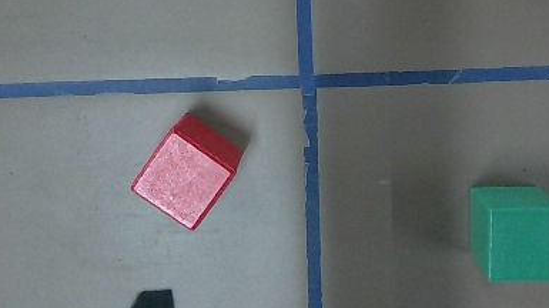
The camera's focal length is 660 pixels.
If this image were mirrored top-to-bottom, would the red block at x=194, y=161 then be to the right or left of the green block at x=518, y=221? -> left
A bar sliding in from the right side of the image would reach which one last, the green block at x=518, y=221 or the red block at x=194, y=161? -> the red block
